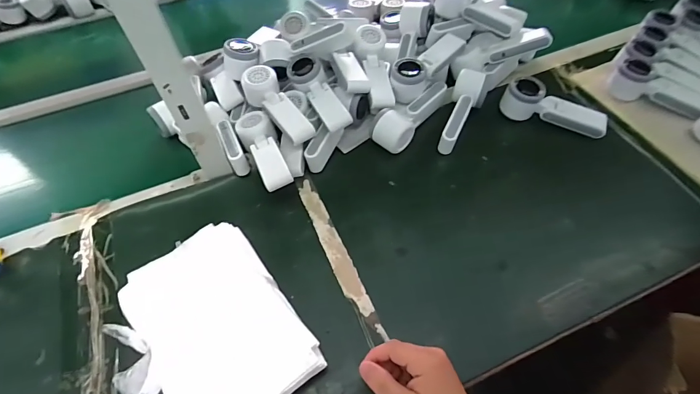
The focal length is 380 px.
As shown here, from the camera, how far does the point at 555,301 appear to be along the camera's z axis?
1.509 ft

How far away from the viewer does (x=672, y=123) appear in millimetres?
651

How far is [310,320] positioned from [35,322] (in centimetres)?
35.3

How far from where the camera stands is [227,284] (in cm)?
46.3

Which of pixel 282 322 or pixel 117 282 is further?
pixel 117 282

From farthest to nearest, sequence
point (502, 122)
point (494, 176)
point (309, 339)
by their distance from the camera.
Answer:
point (502, 122) → point (494, 176) → point (309, 339)

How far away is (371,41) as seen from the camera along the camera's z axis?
0.656 meters

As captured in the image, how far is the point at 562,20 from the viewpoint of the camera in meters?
1.004

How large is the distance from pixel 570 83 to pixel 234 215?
2.034 feet

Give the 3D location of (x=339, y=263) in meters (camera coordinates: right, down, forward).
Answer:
(-0.015, 0.090, 0.512)

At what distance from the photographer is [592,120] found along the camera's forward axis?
0.600 meters

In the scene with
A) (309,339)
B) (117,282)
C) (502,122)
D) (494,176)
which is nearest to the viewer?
(309,339)

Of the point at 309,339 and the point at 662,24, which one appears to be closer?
the point at 309,339

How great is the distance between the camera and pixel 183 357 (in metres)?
0.412

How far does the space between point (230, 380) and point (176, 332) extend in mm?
85

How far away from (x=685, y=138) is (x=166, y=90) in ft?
2.600

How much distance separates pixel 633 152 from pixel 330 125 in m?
0.475

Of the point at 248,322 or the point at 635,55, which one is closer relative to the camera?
the point at 248,322

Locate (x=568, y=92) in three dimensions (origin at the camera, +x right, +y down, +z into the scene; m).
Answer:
(0.389, -0.185, 0.676)

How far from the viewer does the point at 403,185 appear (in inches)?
22.24

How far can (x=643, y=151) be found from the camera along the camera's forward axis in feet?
1.896

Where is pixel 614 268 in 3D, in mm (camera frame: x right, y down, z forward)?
(390, 106, 560)

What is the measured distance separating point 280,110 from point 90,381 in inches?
16.97
